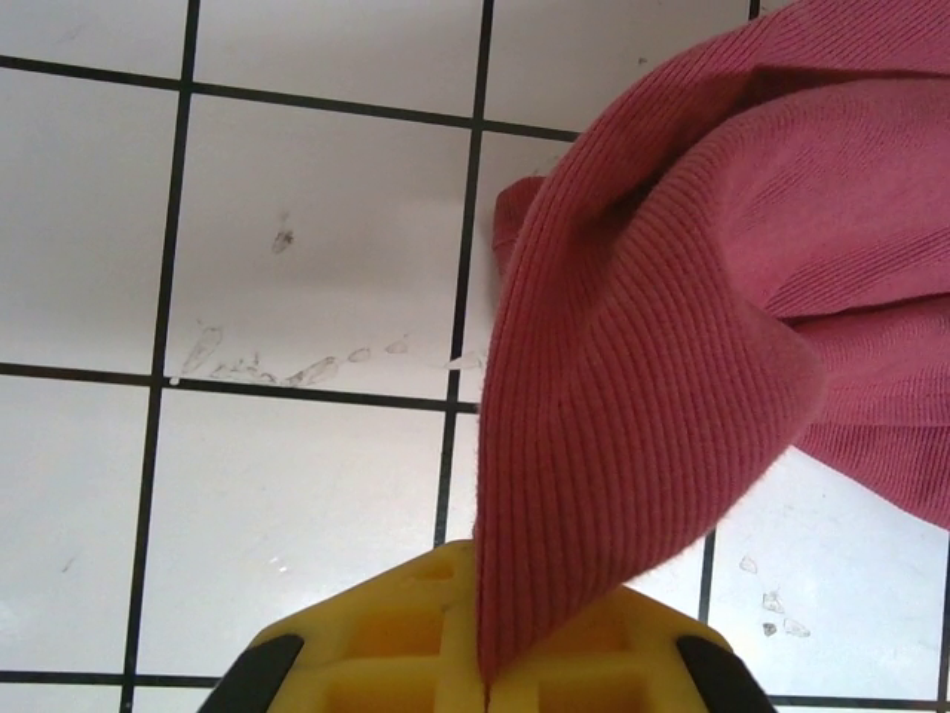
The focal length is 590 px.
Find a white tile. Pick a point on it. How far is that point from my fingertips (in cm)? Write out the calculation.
Where the fingertips would meet: at (481, 573), depth ≈ 9.4 cm
White tile: at (83, 144), depth ≈ 19.3 cm
Forward = object depth - fingertip depth = 19.3 - 9.4 = 9.9 cm
Right of the fingertips ≈ -13.1 cm
Down from the fingertips ≈ -10.6 cm
Distance = √(forward² + right² + down²) = √(9.9² + (-13.1)² + (-10.6)²) = 19.5 cm
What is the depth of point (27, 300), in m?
0.191
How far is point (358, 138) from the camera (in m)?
0.202
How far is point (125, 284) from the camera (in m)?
0.194
